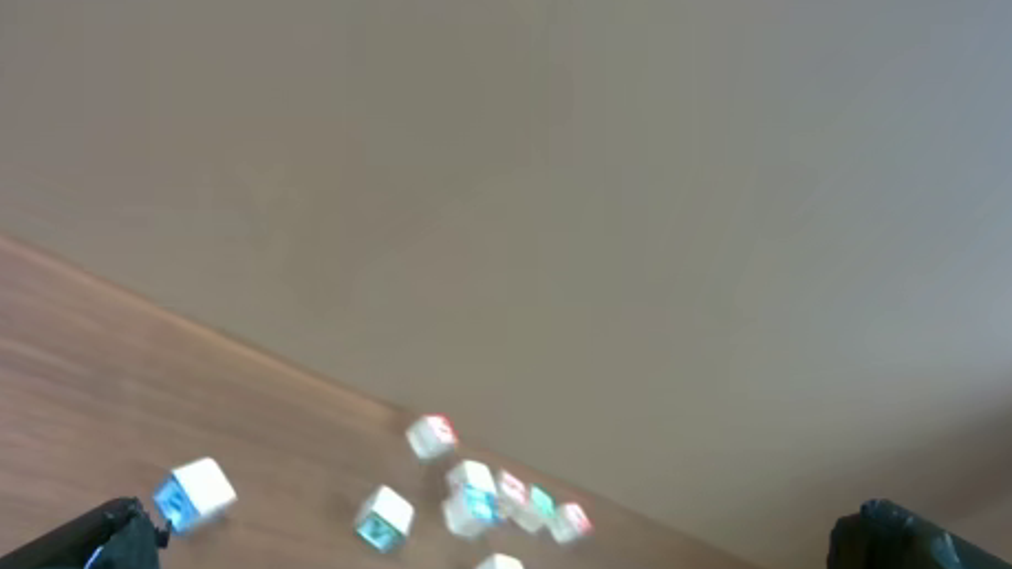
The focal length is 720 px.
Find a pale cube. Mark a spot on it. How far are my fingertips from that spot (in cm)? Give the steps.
Where the fingertips would meet: at (502, 535), depth ≈ 9.5 cm
Pale cube: at (195, 492), depth ≈ 43.8 cm
Forward = object depth - fingertip depth = 43.8 - 9.5 = 34.3 cm
Right of the fingertips ≈ -19.2 cm
Down from the fingertips ≈ 9.6 cm
Total distance = √(forward² + right² + down²) = √(34.3² + (-19.2)² + 9.6²) = 40.5 cm
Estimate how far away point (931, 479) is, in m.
0.99
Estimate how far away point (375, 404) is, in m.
0.67
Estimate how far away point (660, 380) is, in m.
0.74
